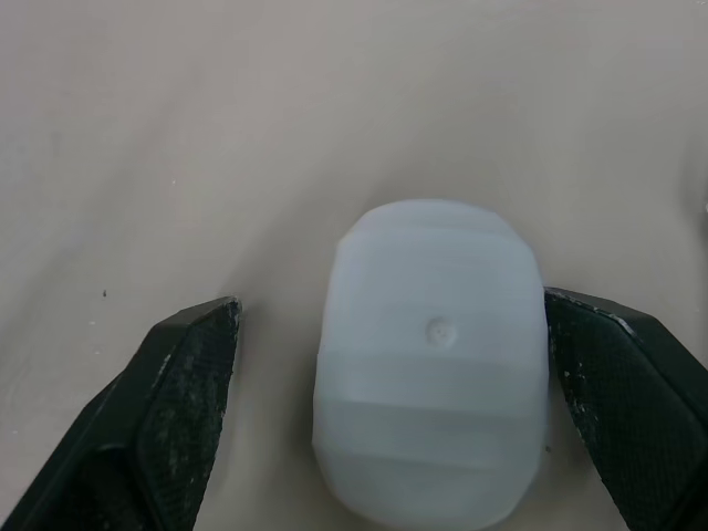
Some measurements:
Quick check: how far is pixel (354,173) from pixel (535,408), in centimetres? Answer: About 6.9 centimetres.
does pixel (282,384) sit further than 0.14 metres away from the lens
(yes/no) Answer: No.
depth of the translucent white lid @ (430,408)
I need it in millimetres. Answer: About 72 millimetres.
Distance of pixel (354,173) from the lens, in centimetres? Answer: About 11.2 centimetres.
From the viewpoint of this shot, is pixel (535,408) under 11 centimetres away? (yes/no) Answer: Yes.
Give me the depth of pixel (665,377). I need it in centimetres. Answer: About 6.0 centimetres.
